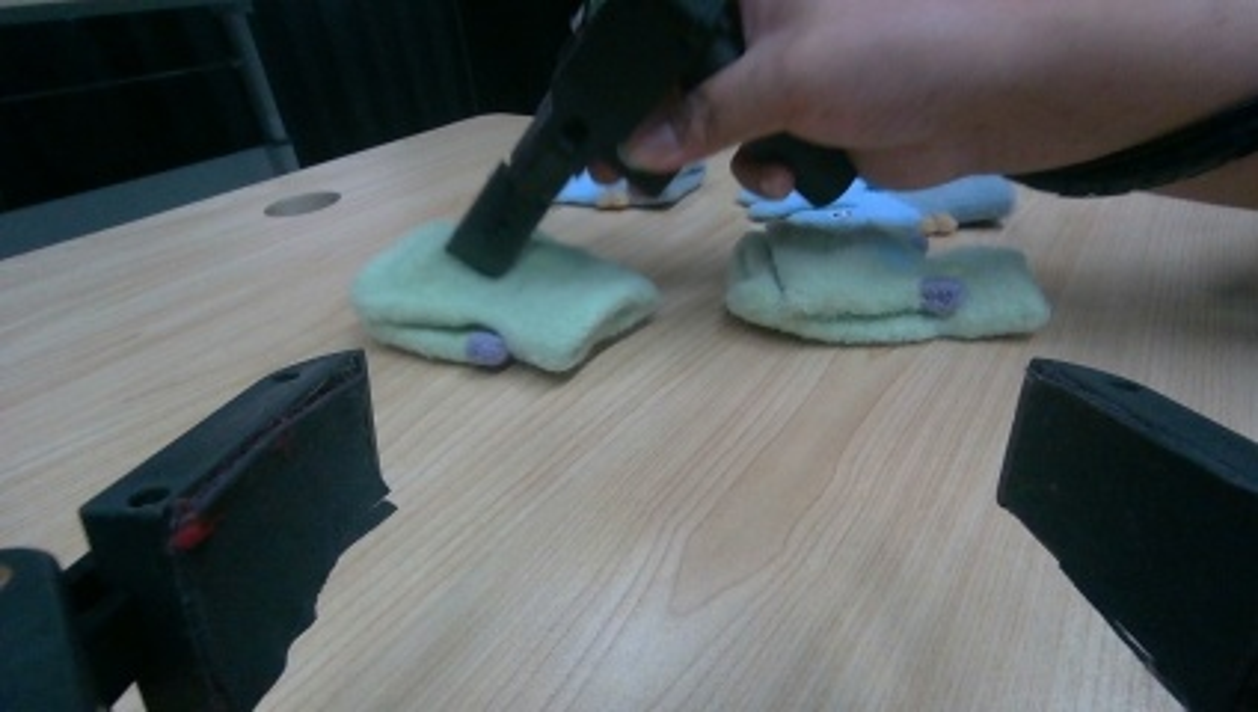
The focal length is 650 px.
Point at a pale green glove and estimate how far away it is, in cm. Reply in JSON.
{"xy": [535, 315], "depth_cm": 23.8}
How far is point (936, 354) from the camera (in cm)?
23.2
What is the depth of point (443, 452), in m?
0.21
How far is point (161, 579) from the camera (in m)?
0.06
